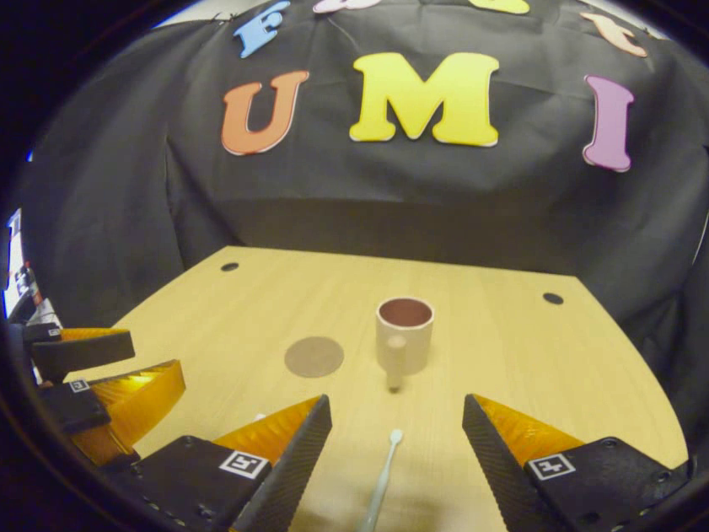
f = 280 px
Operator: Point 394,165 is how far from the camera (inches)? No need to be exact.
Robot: 24 in
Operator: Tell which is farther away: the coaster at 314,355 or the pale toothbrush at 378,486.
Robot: The coaster
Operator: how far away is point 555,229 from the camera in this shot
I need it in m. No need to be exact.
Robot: 0.50 m
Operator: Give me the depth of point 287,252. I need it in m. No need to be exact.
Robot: 0.79 m
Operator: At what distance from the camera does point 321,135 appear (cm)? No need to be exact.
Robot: 63 cm
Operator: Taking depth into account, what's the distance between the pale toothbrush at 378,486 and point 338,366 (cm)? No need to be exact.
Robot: 20 cm
